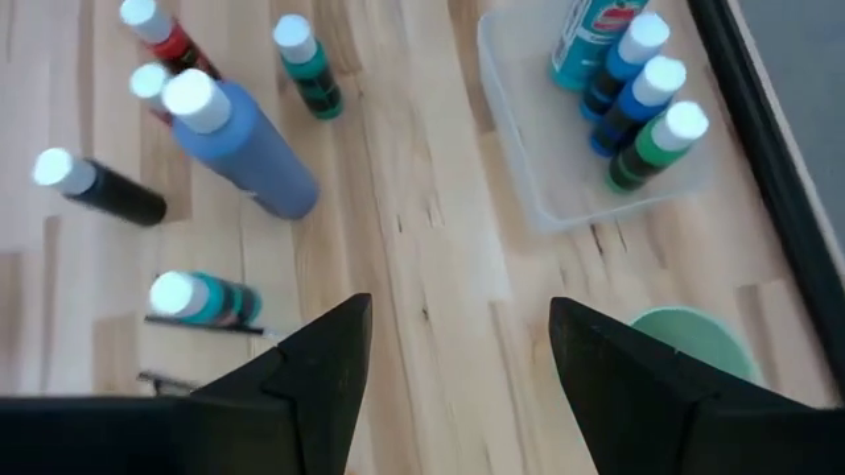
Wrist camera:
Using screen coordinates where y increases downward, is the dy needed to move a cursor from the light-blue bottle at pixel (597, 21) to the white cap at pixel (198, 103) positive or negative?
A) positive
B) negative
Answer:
A
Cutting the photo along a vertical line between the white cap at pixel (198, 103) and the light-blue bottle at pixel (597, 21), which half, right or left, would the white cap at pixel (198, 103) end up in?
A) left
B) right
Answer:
A
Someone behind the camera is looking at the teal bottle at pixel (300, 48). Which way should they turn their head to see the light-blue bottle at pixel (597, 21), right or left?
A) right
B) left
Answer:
A
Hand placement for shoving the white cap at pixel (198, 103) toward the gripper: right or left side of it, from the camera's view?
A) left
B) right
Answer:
A
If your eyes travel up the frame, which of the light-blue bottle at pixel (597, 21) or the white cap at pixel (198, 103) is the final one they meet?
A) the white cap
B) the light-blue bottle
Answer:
B
